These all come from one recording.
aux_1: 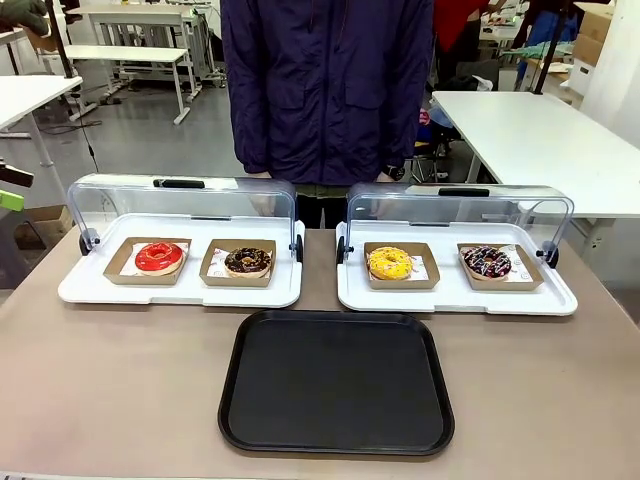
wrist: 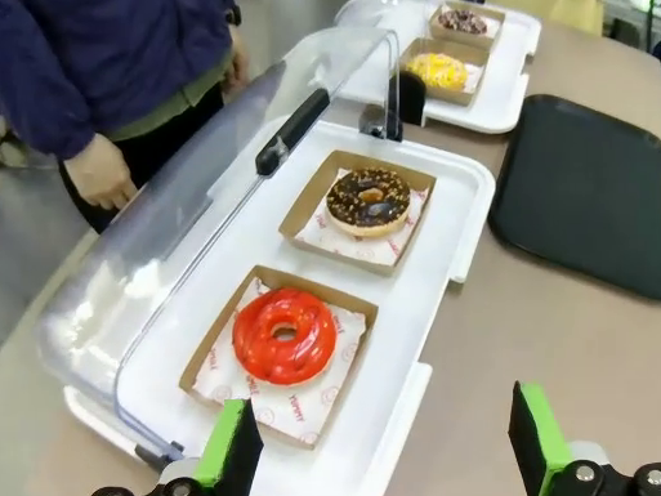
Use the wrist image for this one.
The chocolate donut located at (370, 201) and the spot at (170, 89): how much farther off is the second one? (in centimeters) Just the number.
9.8
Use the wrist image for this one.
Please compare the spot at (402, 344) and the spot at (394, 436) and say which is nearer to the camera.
spot at (394, 436)
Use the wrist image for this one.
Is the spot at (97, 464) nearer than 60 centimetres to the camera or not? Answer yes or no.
yes
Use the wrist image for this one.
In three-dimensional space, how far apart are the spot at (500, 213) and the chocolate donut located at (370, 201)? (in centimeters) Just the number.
15.7
